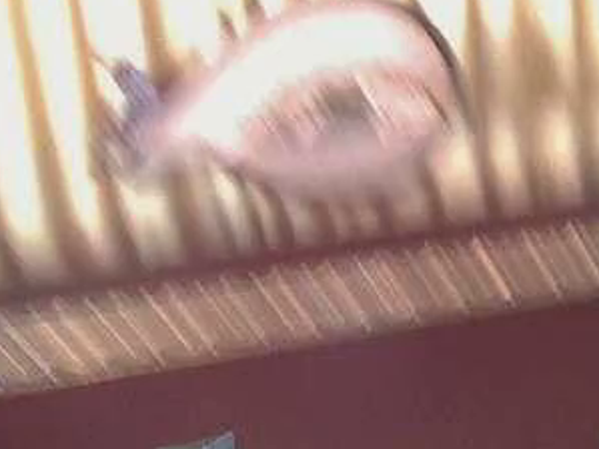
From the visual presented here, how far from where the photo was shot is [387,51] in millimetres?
1774

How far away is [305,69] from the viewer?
70.22 inches

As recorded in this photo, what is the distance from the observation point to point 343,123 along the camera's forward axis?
5.773 feet

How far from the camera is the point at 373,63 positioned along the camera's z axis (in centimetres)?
176.8

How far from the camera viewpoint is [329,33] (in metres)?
1.785

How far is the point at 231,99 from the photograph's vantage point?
182.4cm
